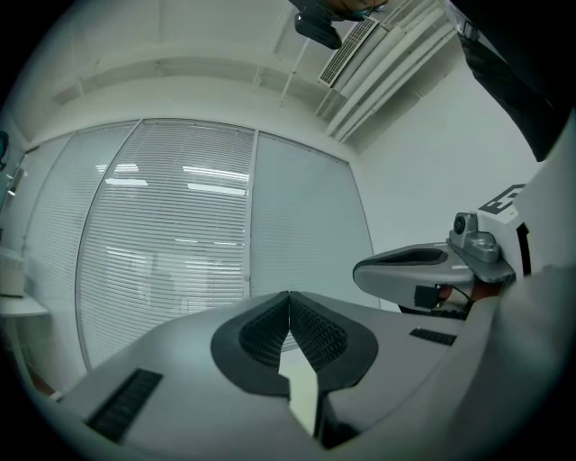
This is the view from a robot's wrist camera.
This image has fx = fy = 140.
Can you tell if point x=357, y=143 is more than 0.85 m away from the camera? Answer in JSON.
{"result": true}
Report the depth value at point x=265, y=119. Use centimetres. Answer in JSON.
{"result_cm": 117.4}
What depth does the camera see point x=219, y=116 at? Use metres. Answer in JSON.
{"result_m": 0.963}
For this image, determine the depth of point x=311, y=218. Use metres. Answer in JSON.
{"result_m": 1.009}
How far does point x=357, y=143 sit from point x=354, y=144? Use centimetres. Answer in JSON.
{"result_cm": 6.5}
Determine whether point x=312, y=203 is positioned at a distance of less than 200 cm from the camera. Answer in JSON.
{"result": true}
